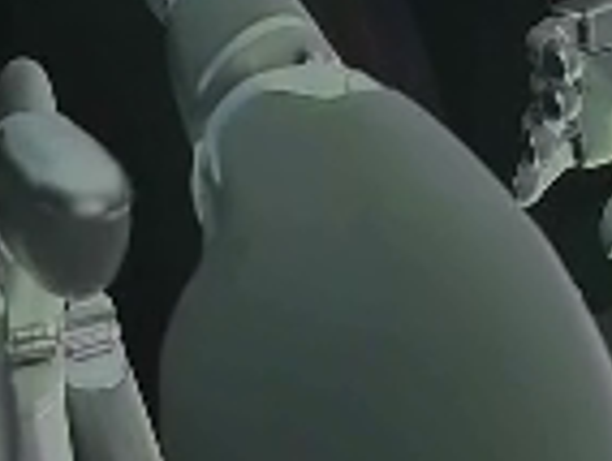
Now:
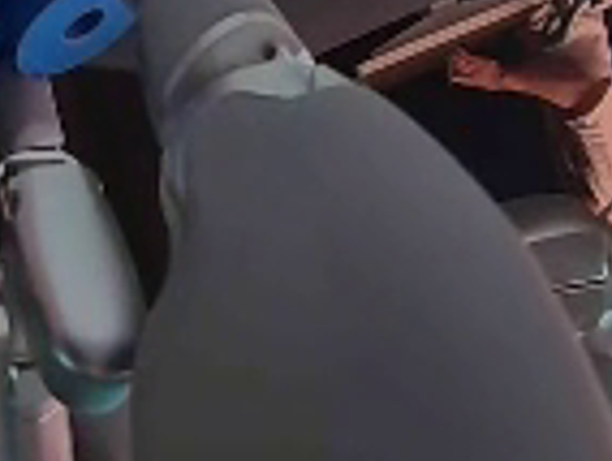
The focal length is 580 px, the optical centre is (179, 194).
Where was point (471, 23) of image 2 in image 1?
out of view
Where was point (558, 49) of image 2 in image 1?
out of view
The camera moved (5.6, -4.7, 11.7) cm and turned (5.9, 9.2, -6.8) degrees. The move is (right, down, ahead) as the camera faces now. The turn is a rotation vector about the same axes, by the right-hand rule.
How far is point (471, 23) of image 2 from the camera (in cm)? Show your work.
Match in image 1: out of view, so can't triangulate
Estimated depth ≈ 149.3 cm
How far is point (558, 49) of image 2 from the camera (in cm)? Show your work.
Match in image 1: out of view, so can't triangulate
Estimated depth ≈ 139.8 cm
